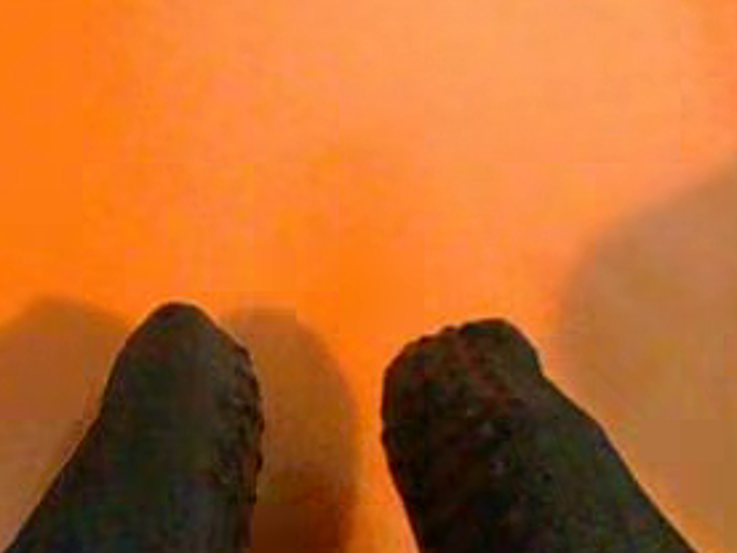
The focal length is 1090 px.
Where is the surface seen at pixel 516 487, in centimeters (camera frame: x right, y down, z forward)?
(1.0, 1.4, 7.4)

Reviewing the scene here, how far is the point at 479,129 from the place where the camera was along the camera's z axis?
15.4cm

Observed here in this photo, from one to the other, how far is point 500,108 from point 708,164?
33 millimetres

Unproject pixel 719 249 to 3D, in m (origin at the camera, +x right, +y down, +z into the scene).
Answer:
(0.050, -0.004, 0.159)

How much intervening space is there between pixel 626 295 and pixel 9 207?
0.084 meters

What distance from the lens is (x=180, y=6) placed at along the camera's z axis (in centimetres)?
13.8

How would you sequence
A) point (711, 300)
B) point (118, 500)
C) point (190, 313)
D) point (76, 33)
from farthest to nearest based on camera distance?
point (711, 300), point (76, 33), point (190, 313), point (118, 500)

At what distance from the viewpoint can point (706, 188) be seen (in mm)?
163

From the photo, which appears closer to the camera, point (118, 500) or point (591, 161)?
point (118, 500)

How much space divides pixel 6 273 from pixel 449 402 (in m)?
0.050

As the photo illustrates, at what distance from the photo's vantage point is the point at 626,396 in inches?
5.56

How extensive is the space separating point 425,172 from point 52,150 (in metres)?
0.051

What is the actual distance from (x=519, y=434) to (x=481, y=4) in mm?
104

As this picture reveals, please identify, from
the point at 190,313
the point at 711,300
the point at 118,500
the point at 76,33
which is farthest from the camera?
the point at 711,300

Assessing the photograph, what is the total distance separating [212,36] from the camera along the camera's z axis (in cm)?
13.9

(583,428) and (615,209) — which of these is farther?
(615,209)

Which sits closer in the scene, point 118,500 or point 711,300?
point 118,500

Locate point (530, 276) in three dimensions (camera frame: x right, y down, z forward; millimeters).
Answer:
(21, 0, 147)

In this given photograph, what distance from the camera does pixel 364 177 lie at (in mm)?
140

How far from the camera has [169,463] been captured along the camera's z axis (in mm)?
73

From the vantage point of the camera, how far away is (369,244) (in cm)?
13.4

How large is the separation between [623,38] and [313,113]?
0.059 m

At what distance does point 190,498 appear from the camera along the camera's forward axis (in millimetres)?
70
